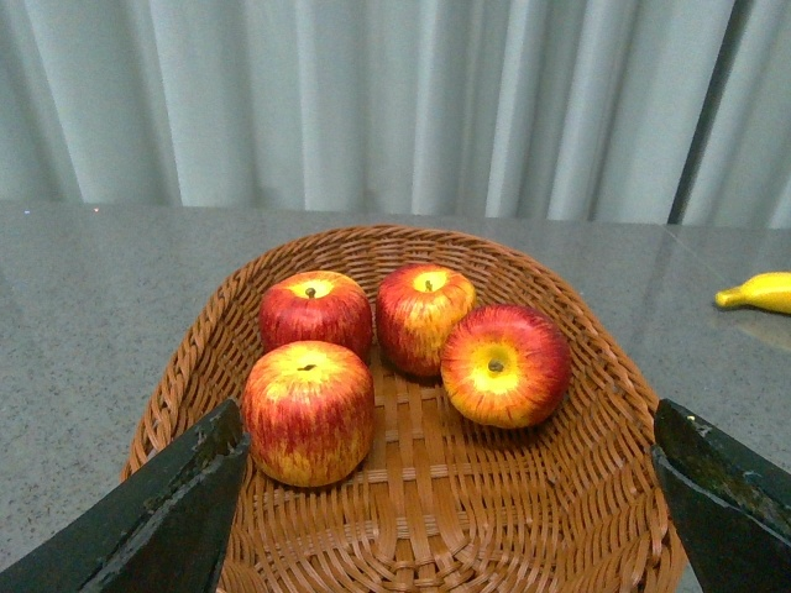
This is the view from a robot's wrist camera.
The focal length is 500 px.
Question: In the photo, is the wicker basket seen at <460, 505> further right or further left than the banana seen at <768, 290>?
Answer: Left.

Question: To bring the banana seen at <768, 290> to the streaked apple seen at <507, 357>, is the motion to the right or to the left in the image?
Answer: Left.

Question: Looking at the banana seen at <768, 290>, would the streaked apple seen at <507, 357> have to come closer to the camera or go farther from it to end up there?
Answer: Farther.

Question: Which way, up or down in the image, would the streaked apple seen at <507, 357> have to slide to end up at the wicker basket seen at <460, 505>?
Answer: Down.

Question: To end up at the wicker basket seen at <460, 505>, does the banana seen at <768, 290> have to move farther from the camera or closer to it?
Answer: Closer.

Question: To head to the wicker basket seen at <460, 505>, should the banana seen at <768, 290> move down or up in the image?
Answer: Down.

